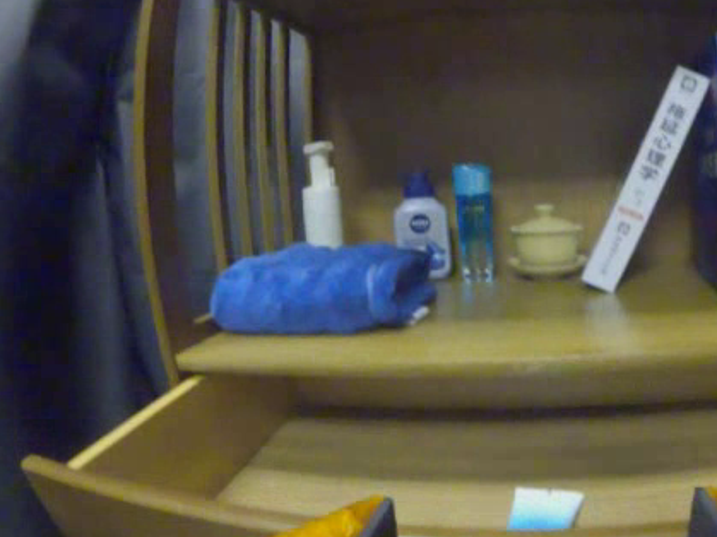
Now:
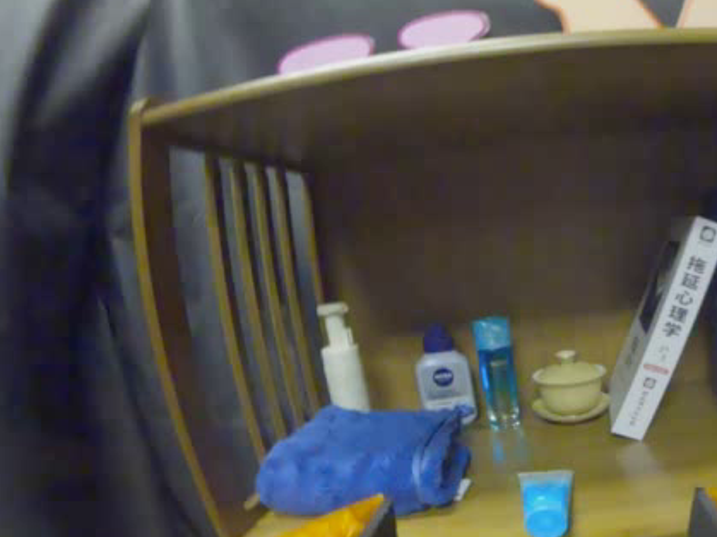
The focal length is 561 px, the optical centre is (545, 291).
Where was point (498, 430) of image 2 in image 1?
[471, 282]
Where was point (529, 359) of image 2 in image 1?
[508, 216]
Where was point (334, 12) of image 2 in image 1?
out of view
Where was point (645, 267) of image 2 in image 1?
[633, 141]
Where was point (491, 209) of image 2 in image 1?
[485, 75]
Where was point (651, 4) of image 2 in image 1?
out of view
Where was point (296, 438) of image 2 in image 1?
[260, 258]
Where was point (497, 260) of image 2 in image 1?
[486, 124]
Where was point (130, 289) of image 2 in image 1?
[129, 153]
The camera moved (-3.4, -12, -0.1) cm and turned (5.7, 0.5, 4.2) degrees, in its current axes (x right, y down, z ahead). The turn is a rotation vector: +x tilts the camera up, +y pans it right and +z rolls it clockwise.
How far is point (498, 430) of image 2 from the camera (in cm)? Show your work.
Same point in image 1: (471, 282)
Lens distortion: too large to triangulate
Depth by eye ≈ 60.4 cm
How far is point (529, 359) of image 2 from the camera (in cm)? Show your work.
Same point in image 1: (508, 216)
Lens distortion: too large to triangulate
Depth by eye ≈ 69.1 cm
